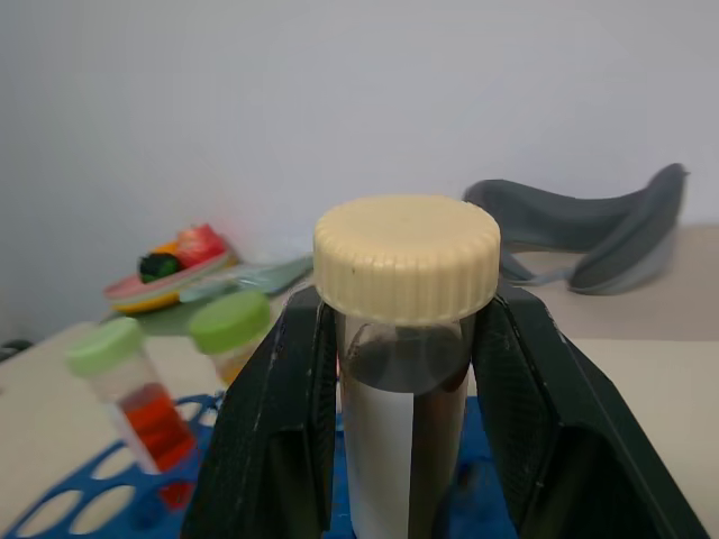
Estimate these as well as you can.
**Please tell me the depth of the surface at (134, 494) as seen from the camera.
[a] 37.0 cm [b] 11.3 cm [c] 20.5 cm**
[c]

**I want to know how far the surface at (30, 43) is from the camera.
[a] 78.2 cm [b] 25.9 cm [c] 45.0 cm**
[a]

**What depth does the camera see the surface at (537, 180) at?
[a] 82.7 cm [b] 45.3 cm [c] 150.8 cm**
[b]

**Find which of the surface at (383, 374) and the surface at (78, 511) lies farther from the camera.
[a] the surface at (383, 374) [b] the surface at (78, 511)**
[b]

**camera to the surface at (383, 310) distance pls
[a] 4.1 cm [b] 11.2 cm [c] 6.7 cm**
[c]

